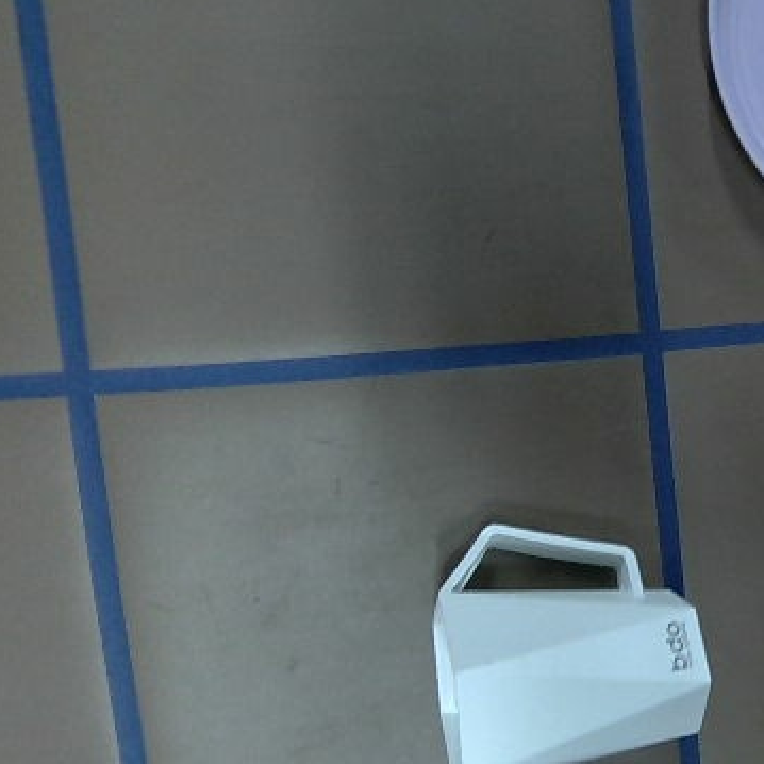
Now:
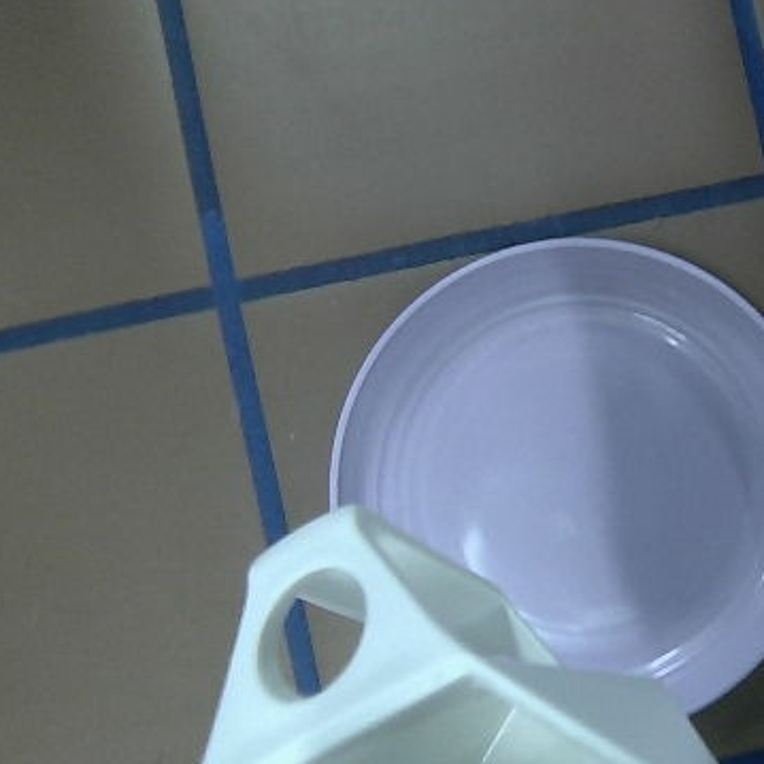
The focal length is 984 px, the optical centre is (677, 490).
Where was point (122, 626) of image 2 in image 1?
[480, 95]
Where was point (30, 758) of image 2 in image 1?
[380, 204]
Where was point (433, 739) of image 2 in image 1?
out of view
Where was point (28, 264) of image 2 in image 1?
out of view
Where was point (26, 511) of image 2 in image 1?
out of view
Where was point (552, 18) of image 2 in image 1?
out of view
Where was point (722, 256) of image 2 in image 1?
out of view
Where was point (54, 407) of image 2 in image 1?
out of view
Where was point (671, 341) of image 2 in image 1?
out of view
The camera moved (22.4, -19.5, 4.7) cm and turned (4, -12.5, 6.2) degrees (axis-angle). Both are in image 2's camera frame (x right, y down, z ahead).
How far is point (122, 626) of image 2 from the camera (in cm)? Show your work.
Match in image 1: (480, 95)
Lens distortion: small
Without the rotation = (480, 95) rotated by (-4, 12.5, -6.2) degrees = (663, 192)
Disparity in x = 663 - 122 = 541 px
Pixels from centre = 663 - 677 = -14 px
Depth = (focal length × move right - pixels from centre × move ahead) / disparity = (984 × 22.4 - (-14) × 4.7) / 541 = (22041.6 - (-65.8)) / 541 = 22107.4 / 541 = 40.9 cm
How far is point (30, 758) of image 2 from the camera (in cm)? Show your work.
Match in image 1: (380, 204)
Lens distortion: small
Without the rotation = (380, 204) rotated by (-4, 12.5, -6.2) degrees = (582, 308)
Disparity in x = 582 - 30 = 552 px
Pixels from centre = 582 - 677 = -95 px
Depth = (focal length × move right - pixels from centre × move ahead) / disparity = (984 × 22.4 - (-95) × 4.7) / 552 = (22041.6 - (-446.5)) / 552 = 22488.1 / 552 = 40.7 cm
